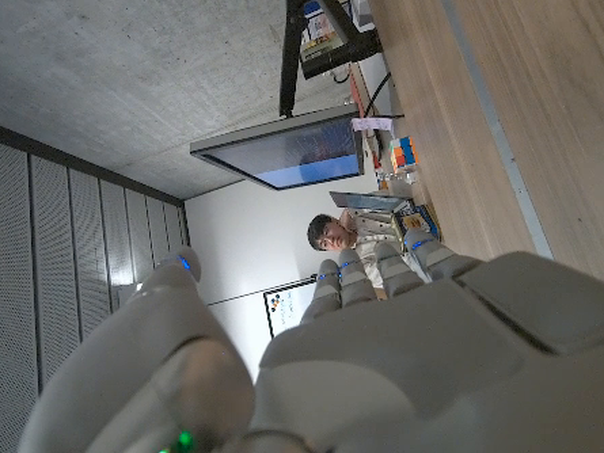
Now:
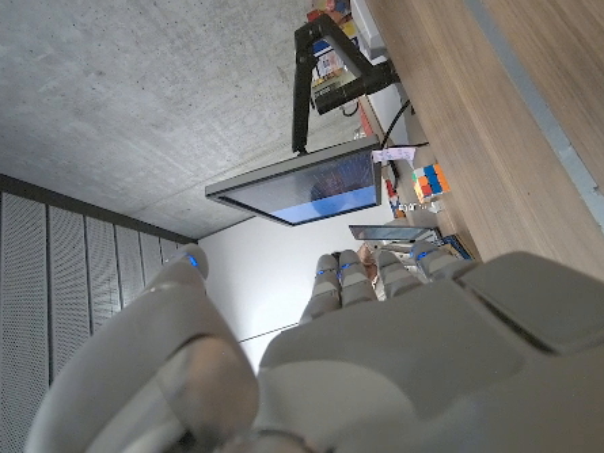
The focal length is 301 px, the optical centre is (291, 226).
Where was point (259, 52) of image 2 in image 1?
[251, 7]
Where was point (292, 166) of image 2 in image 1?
[276, 128]
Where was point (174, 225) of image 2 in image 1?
[160, 184]
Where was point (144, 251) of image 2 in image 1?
[130, 210]
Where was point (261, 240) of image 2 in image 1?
[247, 204]
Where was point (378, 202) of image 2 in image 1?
[360, 172]
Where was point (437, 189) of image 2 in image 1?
[410, 160]
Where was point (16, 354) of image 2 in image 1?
[2, 300]
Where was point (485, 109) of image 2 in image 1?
[445, 84]
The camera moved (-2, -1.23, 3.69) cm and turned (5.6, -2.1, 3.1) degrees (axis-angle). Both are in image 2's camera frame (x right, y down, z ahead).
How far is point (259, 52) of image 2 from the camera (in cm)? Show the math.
In image 1: (251, 7)
Lens distortion: small, but non-square pixels can throw off triangulation
Estimated depth ≈ 116.4 cm
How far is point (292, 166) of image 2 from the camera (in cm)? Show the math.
In image 1: (276, 128)
Lens distortion: small, but non-square pixels can throw off triangulation
Estimated depth ≈ 59.7 cm
